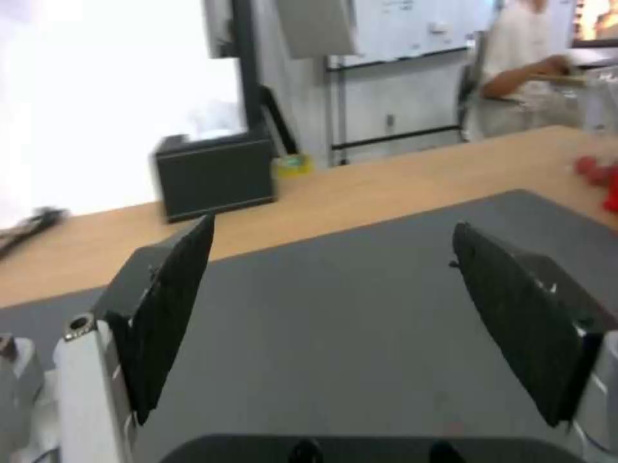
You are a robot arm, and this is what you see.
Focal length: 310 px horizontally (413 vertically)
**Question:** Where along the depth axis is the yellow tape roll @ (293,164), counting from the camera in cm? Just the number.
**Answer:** 98

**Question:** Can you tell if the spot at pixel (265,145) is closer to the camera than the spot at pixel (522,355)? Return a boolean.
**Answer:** false

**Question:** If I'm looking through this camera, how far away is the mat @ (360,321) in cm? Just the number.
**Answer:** 32

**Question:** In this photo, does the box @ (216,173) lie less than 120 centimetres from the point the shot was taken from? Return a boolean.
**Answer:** true

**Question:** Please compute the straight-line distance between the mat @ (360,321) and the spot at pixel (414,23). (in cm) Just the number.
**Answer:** 286

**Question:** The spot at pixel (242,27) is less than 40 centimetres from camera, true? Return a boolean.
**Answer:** false

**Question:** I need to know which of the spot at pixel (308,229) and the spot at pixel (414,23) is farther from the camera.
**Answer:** spot at pixel (414,23)

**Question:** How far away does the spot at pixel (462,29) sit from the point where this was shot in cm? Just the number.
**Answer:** 278

